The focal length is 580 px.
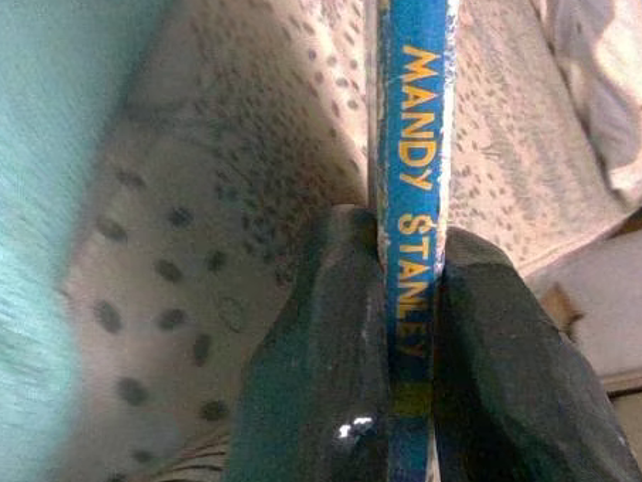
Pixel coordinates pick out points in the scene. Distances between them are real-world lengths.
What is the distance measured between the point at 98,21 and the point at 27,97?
0.03m

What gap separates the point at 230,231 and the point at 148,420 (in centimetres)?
5.1

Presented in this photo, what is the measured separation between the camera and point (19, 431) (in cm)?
8.7

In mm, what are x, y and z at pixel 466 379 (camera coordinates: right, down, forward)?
(17, 16, 66)

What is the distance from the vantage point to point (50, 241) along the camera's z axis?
101mm

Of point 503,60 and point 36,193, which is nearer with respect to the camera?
point 36,193

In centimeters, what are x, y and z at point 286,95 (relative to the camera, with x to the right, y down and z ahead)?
(-1.1, -5.0, 19.8)

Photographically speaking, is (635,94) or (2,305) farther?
(635,94)

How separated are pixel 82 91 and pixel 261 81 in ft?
0.26

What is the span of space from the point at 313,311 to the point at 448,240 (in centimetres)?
2.6

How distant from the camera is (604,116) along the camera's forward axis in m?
0.85

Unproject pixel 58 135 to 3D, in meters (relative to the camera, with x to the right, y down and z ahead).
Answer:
(-0.048, -0.020, 0.109)

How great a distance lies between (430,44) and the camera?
67mm

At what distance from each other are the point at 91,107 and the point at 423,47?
7.8 cm

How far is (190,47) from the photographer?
158 millimetres

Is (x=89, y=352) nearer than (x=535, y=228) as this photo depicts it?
Yes

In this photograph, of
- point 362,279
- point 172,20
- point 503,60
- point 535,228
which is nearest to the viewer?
point 362,279

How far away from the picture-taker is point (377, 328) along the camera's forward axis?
6.9cm

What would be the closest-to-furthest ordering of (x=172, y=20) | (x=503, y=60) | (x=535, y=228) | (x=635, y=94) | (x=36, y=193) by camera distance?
1. (x=36, y=193)
2. (x=172, y=20)
3. (x=535, y=228)
4. (x=503, y=60)
5. (x=635, y=94)

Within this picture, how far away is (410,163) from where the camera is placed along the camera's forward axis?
0.07 meters

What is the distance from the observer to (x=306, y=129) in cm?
20.1

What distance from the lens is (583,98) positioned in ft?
2.79

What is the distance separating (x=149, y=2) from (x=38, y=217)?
0.246 ft
